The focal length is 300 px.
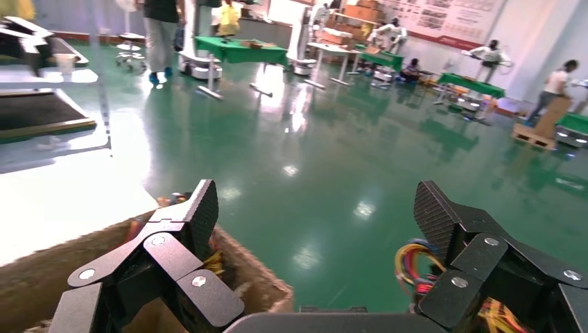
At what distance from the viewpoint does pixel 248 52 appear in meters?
3.024

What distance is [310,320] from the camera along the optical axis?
63mm

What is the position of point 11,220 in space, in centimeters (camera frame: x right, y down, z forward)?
(-66.7, 11.8, 70.3)

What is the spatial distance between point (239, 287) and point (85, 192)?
65.6 cm

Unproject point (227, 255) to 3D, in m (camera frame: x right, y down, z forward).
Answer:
(-0.100, 0.126, 0.443)

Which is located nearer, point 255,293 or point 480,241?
point 480,241

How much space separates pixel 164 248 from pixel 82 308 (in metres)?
0.025

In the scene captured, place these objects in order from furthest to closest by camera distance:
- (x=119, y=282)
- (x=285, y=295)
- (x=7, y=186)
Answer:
1. (x=7, y=186)
2. (x=285, y=295)
3. (x=119, y=282)

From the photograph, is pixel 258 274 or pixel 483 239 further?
pixel 258 274

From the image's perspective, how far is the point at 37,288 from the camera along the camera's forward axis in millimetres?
368

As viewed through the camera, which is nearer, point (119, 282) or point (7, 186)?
point (119, 282)

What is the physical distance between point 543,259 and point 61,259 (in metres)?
0.479

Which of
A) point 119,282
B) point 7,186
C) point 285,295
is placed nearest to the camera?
point 119,282

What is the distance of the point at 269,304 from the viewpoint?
0.400 metres

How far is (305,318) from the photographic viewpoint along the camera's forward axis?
64mm

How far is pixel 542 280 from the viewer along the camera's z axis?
8.6cm

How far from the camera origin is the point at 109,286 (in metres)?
0.083

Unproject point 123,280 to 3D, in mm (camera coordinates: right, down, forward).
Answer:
(-49, 32, 86)

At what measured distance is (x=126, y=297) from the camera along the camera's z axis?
0.088 m

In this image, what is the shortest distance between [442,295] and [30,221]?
0.922 meters

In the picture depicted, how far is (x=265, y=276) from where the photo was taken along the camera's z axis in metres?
0.403

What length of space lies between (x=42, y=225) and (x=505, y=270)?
2.973 ft
